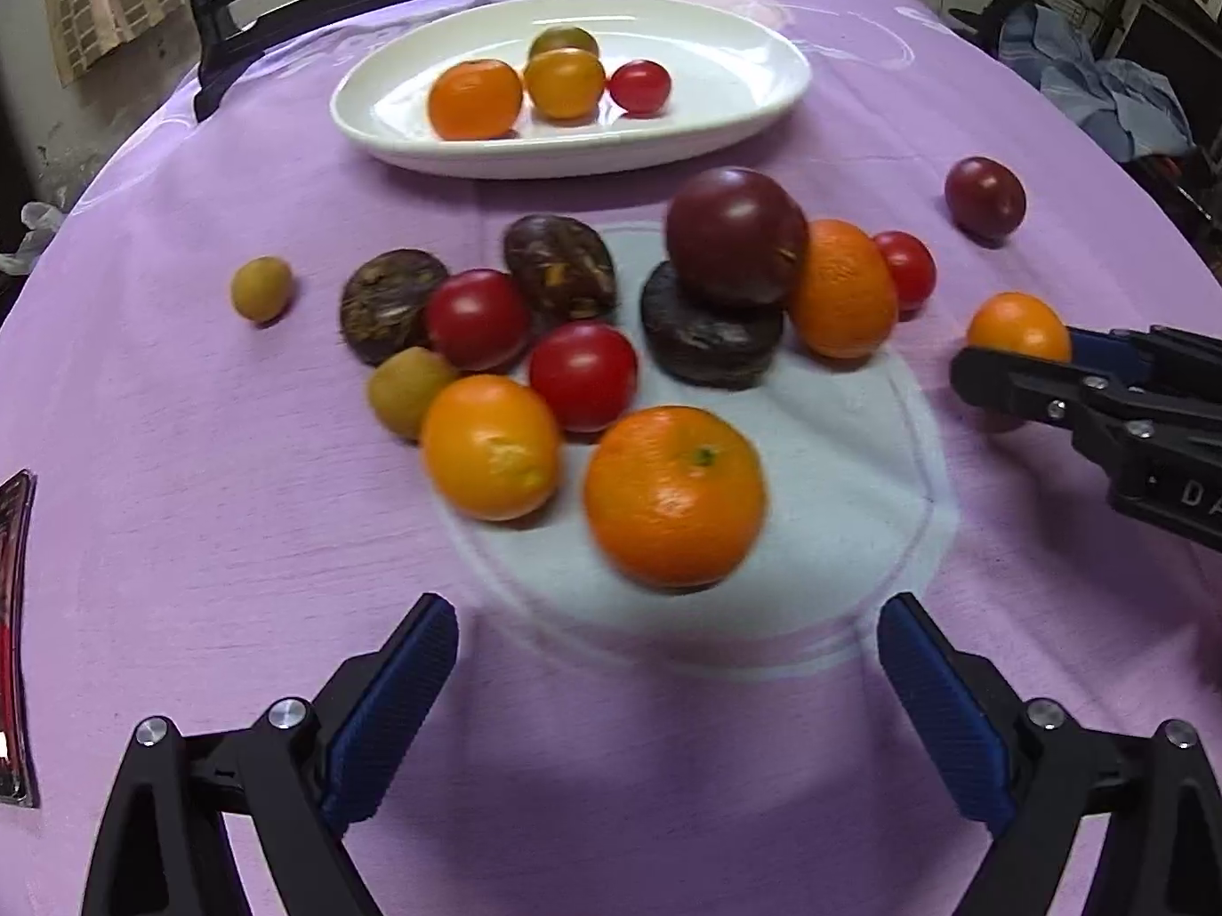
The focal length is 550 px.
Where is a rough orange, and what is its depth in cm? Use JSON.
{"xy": [671, 494], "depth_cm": 11.3}
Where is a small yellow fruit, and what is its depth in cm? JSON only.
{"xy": [262, 289], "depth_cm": 15.8}
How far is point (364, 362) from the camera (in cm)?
16.1
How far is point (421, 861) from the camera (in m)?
0.094
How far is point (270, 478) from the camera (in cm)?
13.9
